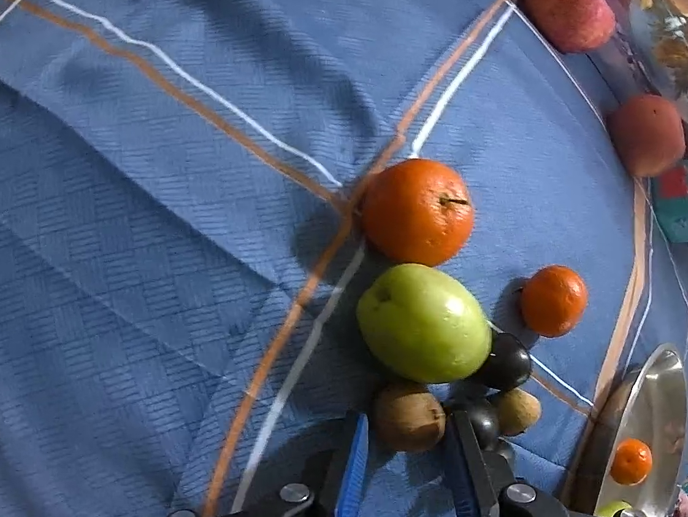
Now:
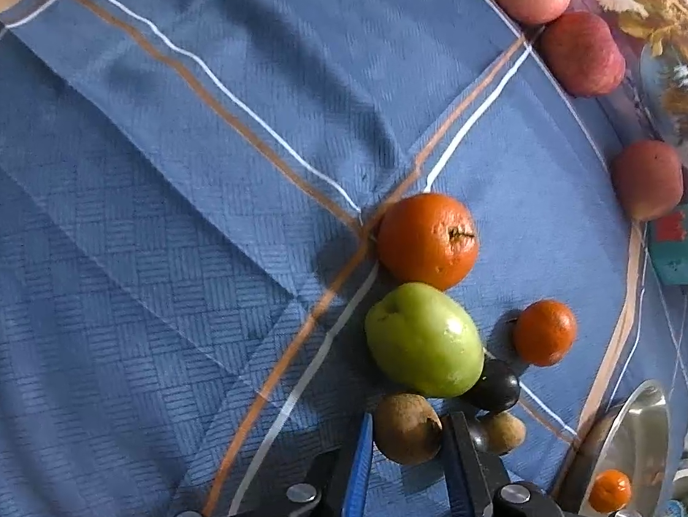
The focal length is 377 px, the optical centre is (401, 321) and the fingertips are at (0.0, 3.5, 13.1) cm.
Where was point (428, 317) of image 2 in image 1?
[425, 303]
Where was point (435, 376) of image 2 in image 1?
[438, 362]
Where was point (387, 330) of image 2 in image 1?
[381, 320]
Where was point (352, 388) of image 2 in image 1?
[347, 376]
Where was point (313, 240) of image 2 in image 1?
[291, 221]
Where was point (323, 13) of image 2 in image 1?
out of view
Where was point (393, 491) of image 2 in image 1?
[401, 484]
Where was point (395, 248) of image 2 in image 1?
[382, 223]
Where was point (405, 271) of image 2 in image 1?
[395, 248]
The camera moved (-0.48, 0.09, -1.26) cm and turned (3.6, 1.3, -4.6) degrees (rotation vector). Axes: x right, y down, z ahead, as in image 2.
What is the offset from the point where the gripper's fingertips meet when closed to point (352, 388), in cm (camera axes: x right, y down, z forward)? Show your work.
Same point in image 1: (347, 376)
Lens distortion: small
Without the rotation = (347, 376) rotated by (-3.6, -1.3, 4.6) degrees = (332, 396)
Shift in x = 332 − 352 = -20 px
Pixels from centre = 332 − 401 = -69 px
Depth = (focal length × move right − pixels from centre × move ahead) / shift = (377 × (-0.48) − (-69) × (-1.26)) / (-20) = (-180.96 − 86.94) / (-20) = -267.9 / (-20) = 13.4 cm
Right of the camera = (x − centre x) × depth / focal length = (352 − 401) × 13.4 / 377 = -1.7 cm
Down from the camera = (y − centre y) × depth / focal length = (388 − 321) × 13.4 / 377 = 2.4 cm
Offset = (right, down, depth) − fingertips = (-1.7, 2.4, 13.4) − (0.0, 3.5, 13.1) = (-1.7, -1.1, 0.3) cm
If I closed now, would that point be between the fingertips? maybe
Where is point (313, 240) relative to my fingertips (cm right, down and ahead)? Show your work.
Same point in image 1: (291, 221)
Lens distortion: too large to triangulate
Depth by eye ≈ 13.4 cm
Right of the camera = (x − centre x) × depth / focal length = (313 − 401) × 13.4 / 377 = -3.1 cm
Down from the camera = (y − centre y) × depth / focal length = (240 − 321) × 13.4 / 377 = -2.9 cm
Offset = (right, down, depth) − fingertips = (-3.1, -2.9, 13.4) − (0.0, 3.5, 13.1) = (-3.1, -6.4, 0.3) cm
If I closed now, would that point be between the fingertips? no
